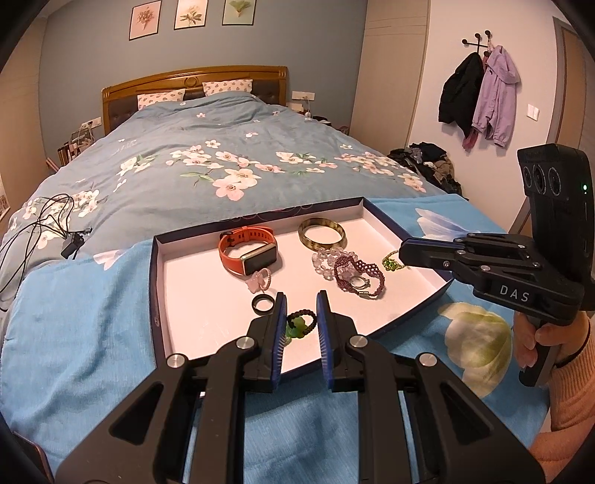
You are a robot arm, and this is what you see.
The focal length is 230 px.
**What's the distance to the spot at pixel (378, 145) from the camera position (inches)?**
84.2

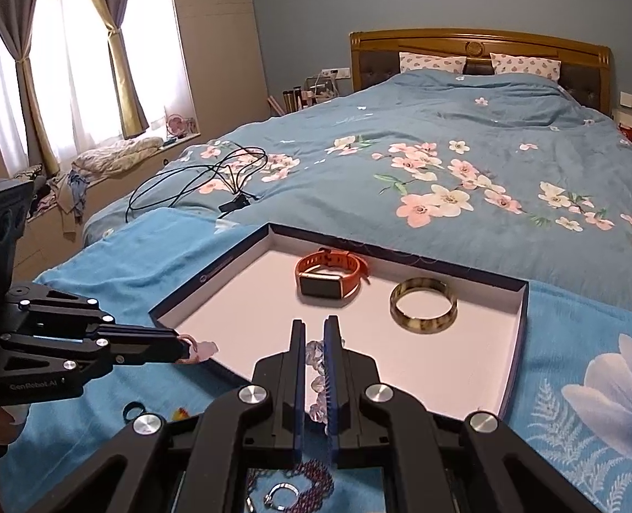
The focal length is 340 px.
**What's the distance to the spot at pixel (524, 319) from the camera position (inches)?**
9.2

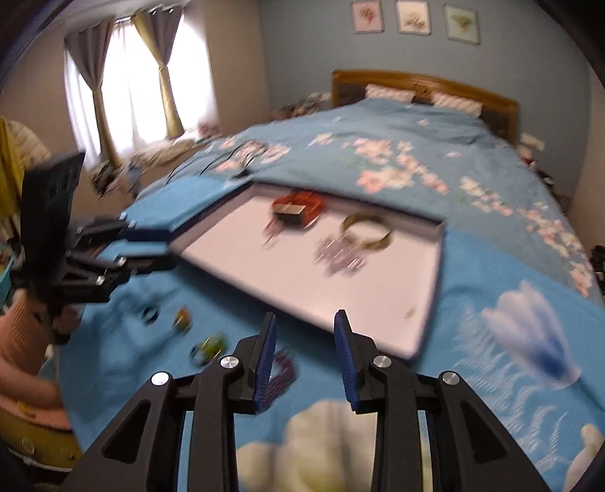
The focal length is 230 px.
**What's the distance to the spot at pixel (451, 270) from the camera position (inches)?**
8.5

